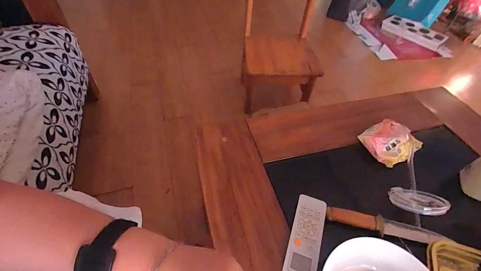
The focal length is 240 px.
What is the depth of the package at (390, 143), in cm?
51.1
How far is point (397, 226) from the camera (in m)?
0.385
